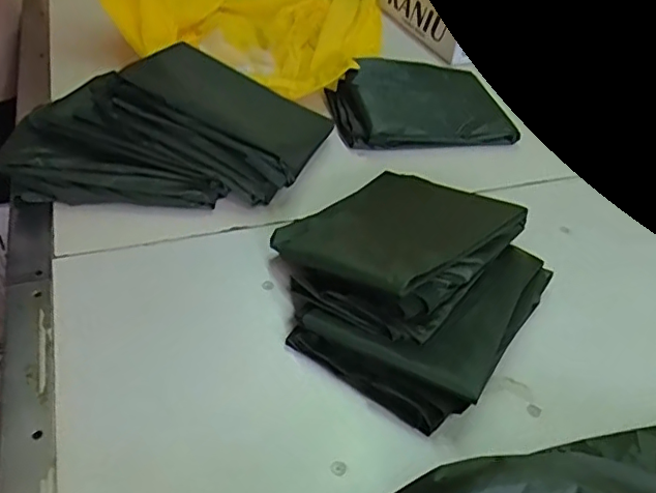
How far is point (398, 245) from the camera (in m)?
0.712
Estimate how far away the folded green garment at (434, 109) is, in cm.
103.5
